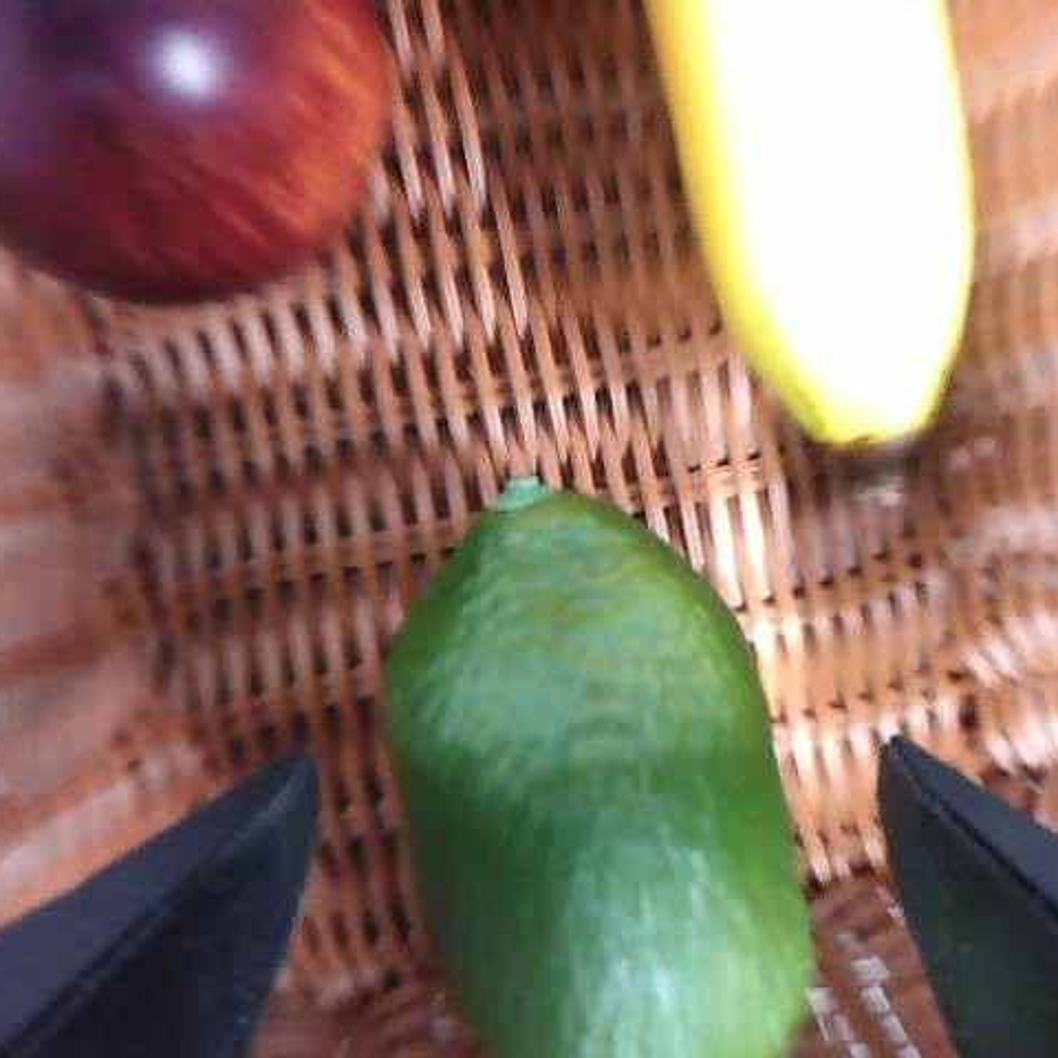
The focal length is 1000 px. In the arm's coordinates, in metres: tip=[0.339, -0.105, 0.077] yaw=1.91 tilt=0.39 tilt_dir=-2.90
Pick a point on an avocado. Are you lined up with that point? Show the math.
Avocado: pixel (598, 796)
Spot straight below the gripper: (610, 770)
Offset right in the image ≈ -0.002 m
Offset up in the image ≈ -0.002 m
Image right, in the arm's axes = (cos(yaw), sin(yaw)) = (cos(1.91), sin(1.91)) = (-0.333, 0.943)
Image up, in the arm's axes = (-sin(yaw), cos(yaw)) = (-0.943, -0.333)
Move = offset right × image right + offset up × image up = -0.002 × (-0.333, 0.943) + (-0.002) × (-0.943, -0.333) = (0.003, -0.001) m
Goal = tip + move = (0.339, -0.105) + (0.003, -0.001) = (0.342, -0.106) m
Length of the move = √(0.003² + (-0.001)²) = 0.003 m
Lined up (within 0.02 m)? 0.003 < 0.02, so yes
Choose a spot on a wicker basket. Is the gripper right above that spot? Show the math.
Wicker basket: pixel (545, 331)
Spot straight below the gripper: (610, 770)
Offset right in the image ≈ -0.009 m
Offset up in the image ≈ 0.066 m
Image right, in the arm's axes = (cos(yaw), sin(yaw)) = (cos(1.91), sin(1.91)) = (-0.333, 0.943)
Image up, in the arm's axes = (-sin(yaw), cos(yaw)) = (-0.943, -0.333)
Move = offset right × image right + offset up × image up = -0.009 × (-0.333, 0.943) + 0.066 × (-0.943, -0.333) = (-0.059, -0.030) m
Goal = tip + move = (0.339, -0.105) + (-0.059, -0.030) = (0.280, -0.135) m
Length of the move = √((-0.059)² + (-0.030)²) = 0.066 m
Lined up (within 0.02 m)? 0.066 ≥ 0.02, so no
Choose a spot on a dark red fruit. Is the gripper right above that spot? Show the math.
Dark red fruit: pixel (126, 133)
Spot straight below the gripper: (610, 770)
Offset right in the image ≈ -0.054 m
Offset up in the image ≈ 0.074 m
Image right, in the arm's axes = (cos(yaw), sin(yaw)) = (cos(1.91), sin(1.91)) = (-0.333, 0.943)
Image up, in the arm's axes = (-sin(yaw), cos(yaw)) = (-0.943, -0.333)
Move = offset right × image right + offset up × image up = -0.054 × (-0.333, 0.943) + 0.074 × (-0.943, -0.333) = (-0.052, -0.076) m
Goal = tip + move = (0.339, -0.105) + (-0.052, -0.076) = (0.287, -0.181) m
Length of the move = √((-0.052)² + (-0.076)²) = 0.092 m
Lined up (within 0.02 m)? 0.092 ≥ 0.02, so no
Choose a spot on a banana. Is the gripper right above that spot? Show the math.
Banana: pixel (818, 199)
Spot straight below the gripper: (610, 770)
Offset right in the image ≈ 0.029 m
Offset up in the image ≈ 0.075 m
Image right, in the arm's axes = (cos(yaw), sin(yaw)) = (cos(1.91), sin(1.91)) = (-0.333, 0.943)
Image up, in the arm's axes = (-sin(yaw), cos(yaw)) = (-0.943, -0.333)
Move = offset right × image right + offset up × image up = 0.029 × (-0.333, 0.943) + 0.075 × (-0.943, -0.333) = (-0.080, 0.002) m
Goal = tip + move = (0.339, -0.105) + (-0.080, 0.002) = (0.259, -0.103) m
Length of the move = √((-0.080)² + 0.002²) = 0.080 m
Lined up (within 0.02 m)? 0.080 ≥ 0.02, so no
